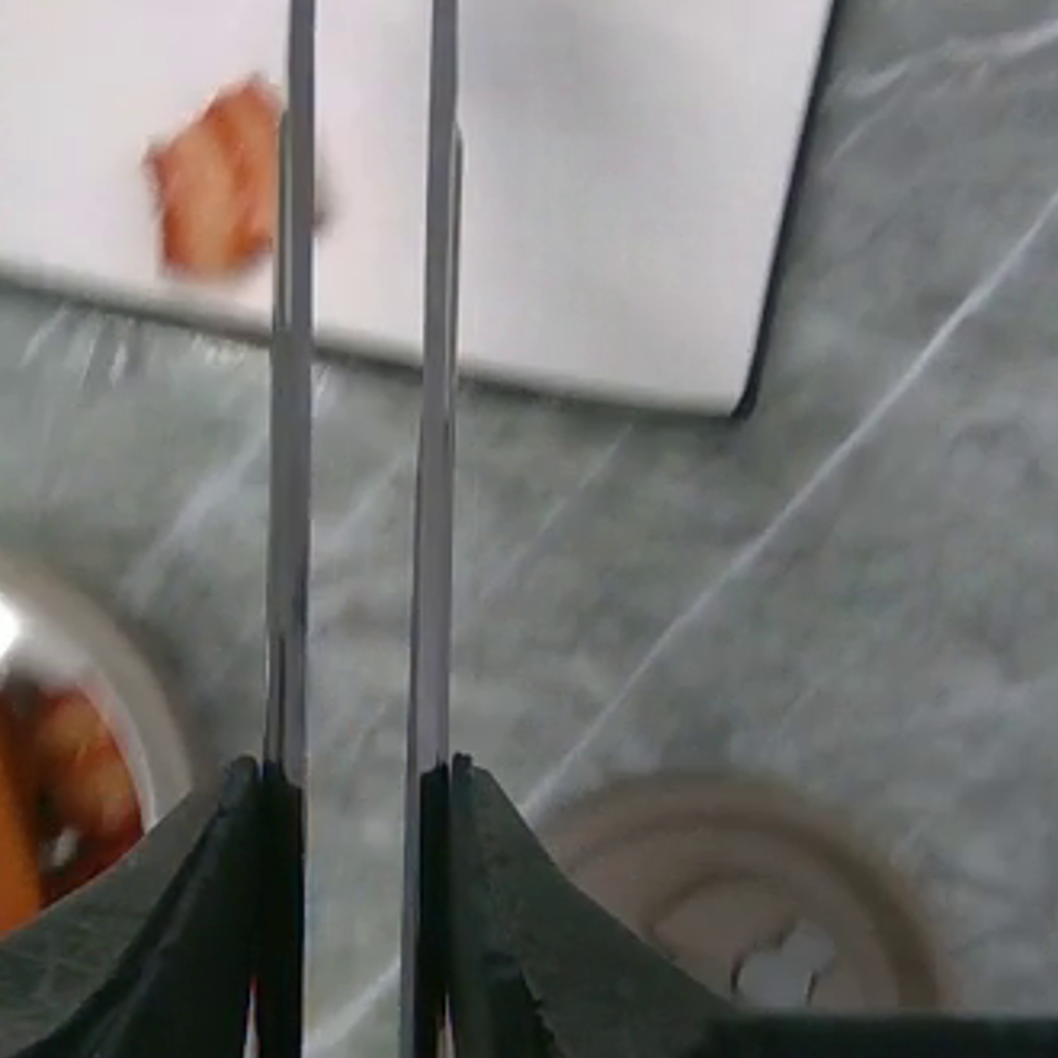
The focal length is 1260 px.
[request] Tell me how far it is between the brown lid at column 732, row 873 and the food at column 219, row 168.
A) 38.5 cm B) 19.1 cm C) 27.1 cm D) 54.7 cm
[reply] B
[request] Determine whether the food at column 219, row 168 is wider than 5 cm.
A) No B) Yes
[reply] A
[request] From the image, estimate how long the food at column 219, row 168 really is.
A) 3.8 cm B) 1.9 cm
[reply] A
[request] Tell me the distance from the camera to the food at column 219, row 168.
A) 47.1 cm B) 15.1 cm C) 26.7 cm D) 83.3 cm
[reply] C
